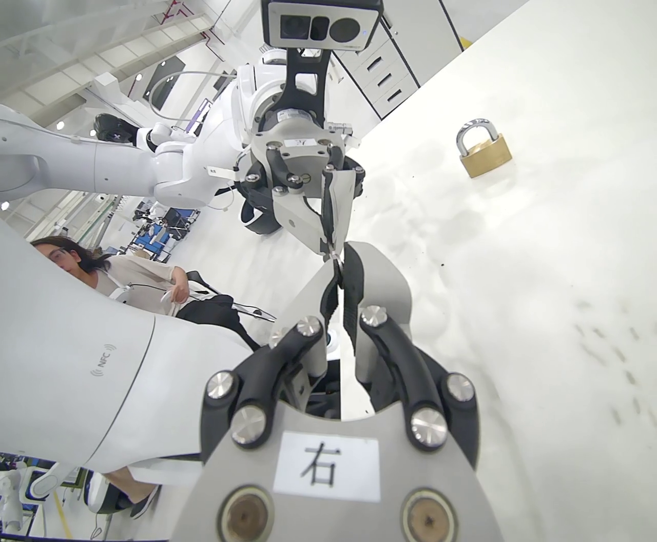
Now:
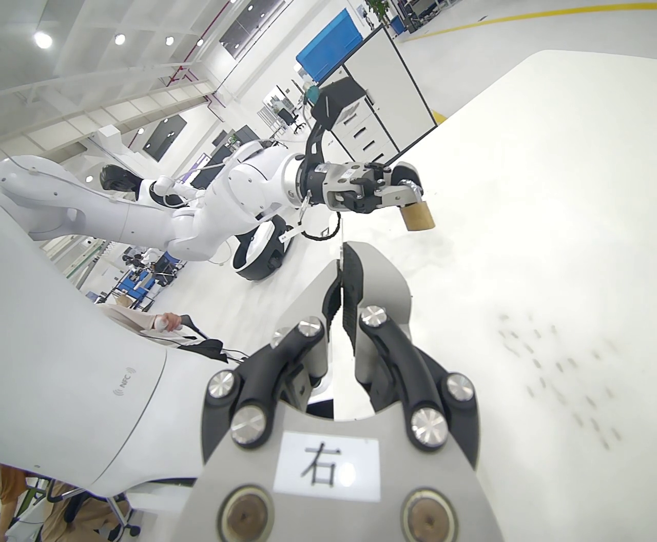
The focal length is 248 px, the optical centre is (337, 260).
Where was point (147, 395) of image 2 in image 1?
[134, 372]
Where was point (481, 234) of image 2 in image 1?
[550, 179]
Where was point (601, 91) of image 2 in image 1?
out of view
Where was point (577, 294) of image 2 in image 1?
out of view
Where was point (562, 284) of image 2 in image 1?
out of view
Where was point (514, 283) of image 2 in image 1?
[603, 251]
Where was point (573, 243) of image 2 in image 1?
out of view
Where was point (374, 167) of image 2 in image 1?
moved
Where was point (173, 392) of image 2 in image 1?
[163, 366]
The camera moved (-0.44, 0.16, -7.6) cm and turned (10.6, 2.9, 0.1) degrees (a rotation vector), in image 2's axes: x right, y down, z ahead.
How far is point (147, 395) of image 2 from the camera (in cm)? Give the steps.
Same point in image 1: (134, 372)
Lens distortion: too large to triangulate
Depth ≈ 32.1 cm
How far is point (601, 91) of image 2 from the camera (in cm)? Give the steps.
Same point in image 1: out of view, so can't triangulate
Depth ≈ 29.2 cm
